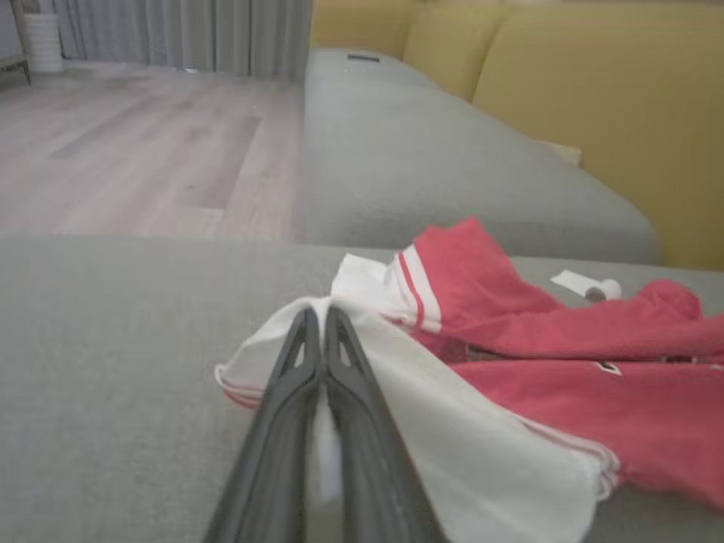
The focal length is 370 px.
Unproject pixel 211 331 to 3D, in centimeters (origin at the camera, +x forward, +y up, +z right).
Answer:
(22.8, -3.9, -9.7)

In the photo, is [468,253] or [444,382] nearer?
[444,382]

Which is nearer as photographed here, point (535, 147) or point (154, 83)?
point (535, 147)

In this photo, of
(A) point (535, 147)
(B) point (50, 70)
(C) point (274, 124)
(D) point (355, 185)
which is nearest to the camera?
(D) point (355, 185)

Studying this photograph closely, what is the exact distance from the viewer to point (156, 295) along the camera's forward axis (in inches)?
9.88

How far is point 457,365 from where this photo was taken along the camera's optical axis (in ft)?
0.64

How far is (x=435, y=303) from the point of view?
217mm

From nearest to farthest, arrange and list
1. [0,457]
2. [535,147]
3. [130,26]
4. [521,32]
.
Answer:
[0,457], [535,147], [521,32], [130,26]

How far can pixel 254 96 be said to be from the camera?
2513 millimetres

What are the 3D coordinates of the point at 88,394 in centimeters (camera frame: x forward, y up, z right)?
(17.5, -6.5, -14.4)

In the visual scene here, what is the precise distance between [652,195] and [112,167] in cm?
155.7

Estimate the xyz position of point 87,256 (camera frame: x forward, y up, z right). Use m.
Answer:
(0.285, 0.014, -0.230)

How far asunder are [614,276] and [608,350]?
0.22 metres

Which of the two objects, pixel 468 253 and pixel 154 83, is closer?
pixel 468 253

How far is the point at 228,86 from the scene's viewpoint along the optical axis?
269.7 cm

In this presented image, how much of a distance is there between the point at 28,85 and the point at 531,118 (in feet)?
9.19

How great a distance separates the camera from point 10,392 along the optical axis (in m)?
0.17

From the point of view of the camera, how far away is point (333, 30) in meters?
2.44

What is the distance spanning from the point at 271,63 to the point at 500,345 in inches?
142.67

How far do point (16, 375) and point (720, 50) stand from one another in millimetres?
995

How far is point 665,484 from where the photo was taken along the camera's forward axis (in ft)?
0.57

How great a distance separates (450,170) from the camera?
629mm

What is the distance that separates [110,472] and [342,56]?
6.760 ft
